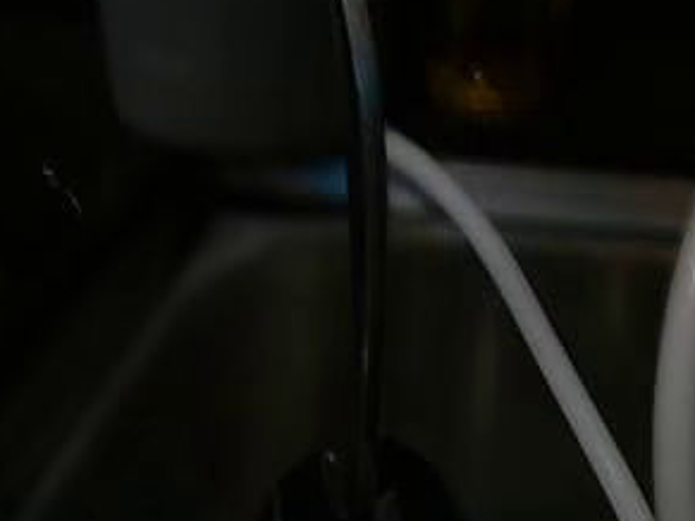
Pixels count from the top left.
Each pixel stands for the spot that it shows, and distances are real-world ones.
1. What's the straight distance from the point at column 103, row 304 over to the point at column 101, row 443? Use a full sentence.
The Euclidean distance from the point at column 103, row 304 to the point at column 101, row 443 measures 2.0 in.
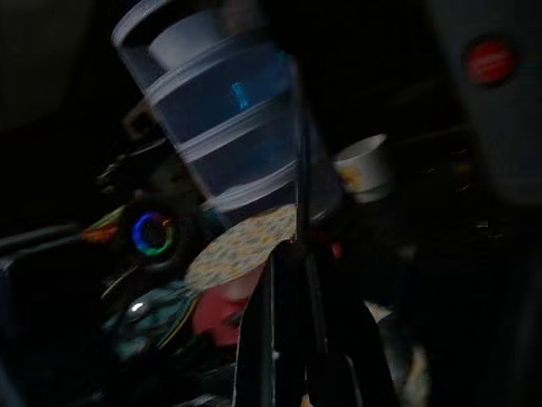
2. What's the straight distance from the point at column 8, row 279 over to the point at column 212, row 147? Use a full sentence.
The Euclidean distance from the point at column 8, row 279 to the point at column 212, row 147 measures 13.8 in.
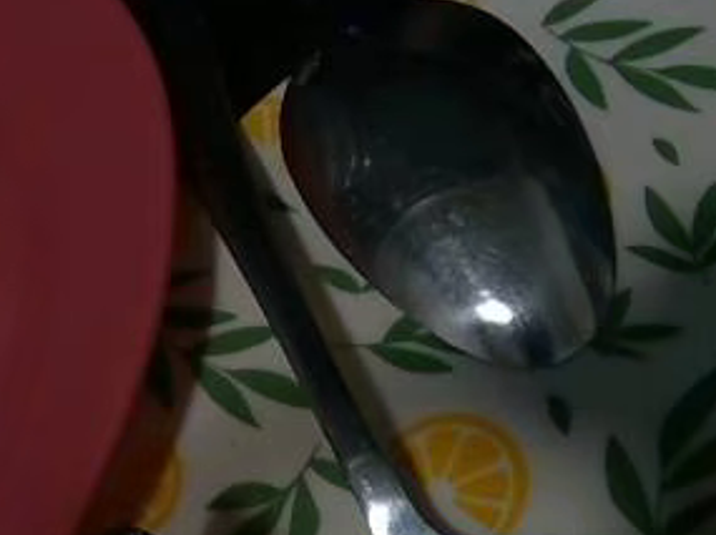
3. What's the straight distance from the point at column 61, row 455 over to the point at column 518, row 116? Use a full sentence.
The Euclidean distance from the point at column 61, row 455 to the point at column 518, row 116 measures 3.1 in.
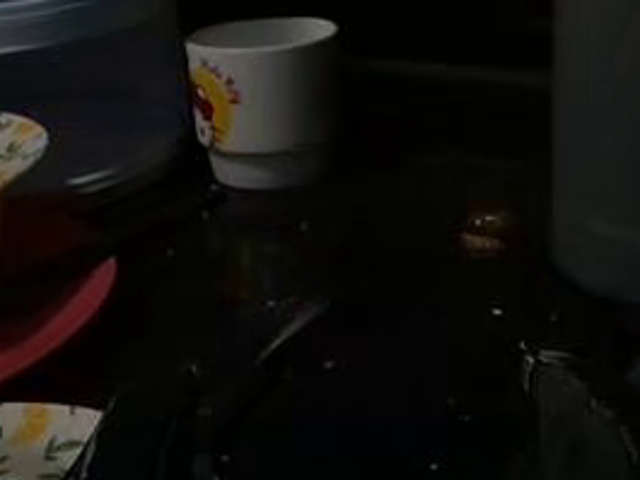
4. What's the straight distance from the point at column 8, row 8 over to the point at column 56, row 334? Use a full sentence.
The Euclidean distance from the point at column 8, row 8 to the point at column 56, row 334 measures 7.0 in.
